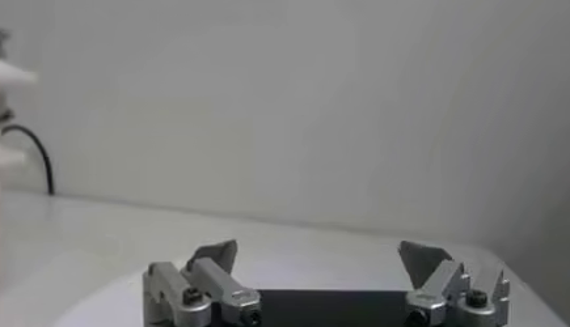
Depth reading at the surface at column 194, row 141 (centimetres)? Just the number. 61.4
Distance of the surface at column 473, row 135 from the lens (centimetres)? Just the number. 58.0
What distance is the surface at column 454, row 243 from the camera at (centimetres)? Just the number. 61.2
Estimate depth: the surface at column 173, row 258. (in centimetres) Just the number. 48.2
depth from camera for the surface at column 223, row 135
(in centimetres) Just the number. 60.8
